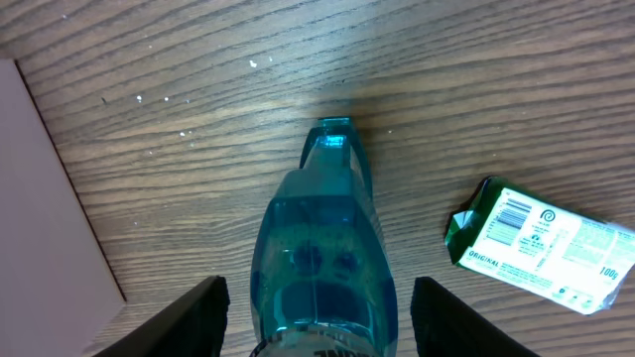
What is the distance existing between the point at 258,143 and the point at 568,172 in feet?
0.616

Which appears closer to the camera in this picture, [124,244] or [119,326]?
[124,244]

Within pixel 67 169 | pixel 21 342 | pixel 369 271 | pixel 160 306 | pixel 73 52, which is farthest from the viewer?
pixel 160 306

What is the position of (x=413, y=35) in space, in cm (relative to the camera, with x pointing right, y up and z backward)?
(5.4, 7.7, -17.5)

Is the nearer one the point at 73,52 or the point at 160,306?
the point at 73,52

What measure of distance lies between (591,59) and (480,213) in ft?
0.330

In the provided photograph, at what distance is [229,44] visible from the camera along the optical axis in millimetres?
184

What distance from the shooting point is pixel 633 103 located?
6.93 inches

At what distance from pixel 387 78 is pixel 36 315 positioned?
0.788 feet

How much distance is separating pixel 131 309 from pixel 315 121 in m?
0.211

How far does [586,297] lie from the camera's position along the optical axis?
18.3 centimetres

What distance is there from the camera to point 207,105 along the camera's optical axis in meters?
0.196

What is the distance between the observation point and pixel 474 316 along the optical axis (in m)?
0.068

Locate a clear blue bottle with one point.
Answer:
(322, 238)

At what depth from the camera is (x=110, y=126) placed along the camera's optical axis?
20.6cm

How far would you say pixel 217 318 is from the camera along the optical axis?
0.089 metres

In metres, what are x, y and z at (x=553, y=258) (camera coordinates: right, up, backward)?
(0.134, -0.046, -0.179)

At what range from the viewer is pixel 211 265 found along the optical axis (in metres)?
0.234
